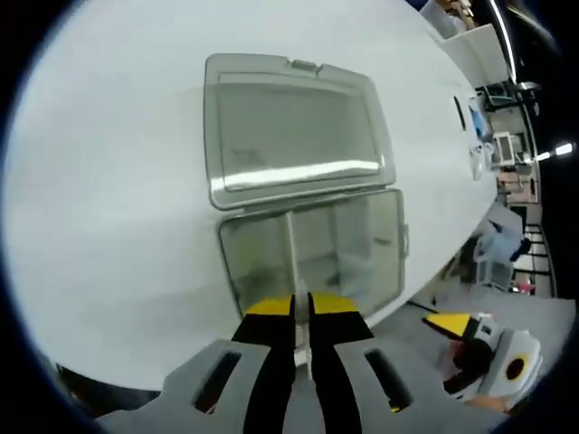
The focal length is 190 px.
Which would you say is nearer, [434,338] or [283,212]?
[283,212]

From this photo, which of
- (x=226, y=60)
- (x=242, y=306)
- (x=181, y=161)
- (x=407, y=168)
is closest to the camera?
(x=226, y=60)

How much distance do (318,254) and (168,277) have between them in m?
0.140

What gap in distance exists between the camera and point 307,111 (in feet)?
0.541

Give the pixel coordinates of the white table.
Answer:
[108, 181]

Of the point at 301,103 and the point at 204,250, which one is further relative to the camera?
the point at 301,103

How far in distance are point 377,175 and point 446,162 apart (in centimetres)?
27.4

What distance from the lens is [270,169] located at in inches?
5.34

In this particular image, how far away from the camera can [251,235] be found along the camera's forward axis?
0.156m

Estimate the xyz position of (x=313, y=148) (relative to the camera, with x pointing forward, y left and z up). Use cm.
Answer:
(16.4, -1.4, 5.5)

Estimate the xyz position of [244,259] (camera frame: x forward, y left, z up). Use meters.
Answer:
(0.153, 0.044, -0.041)

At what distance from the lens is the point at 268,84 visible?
0.458 ft

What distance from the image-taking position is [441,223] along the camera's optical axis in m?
0.300

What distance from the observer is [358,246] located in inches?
7.96

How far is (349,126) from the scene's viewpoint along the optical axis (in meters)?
0.182

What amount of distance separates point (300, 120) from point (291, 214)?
0.086 m

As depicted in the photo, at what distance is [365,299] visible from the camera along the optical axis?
21.0cm

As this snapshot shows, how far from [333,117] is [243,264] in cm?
16.3
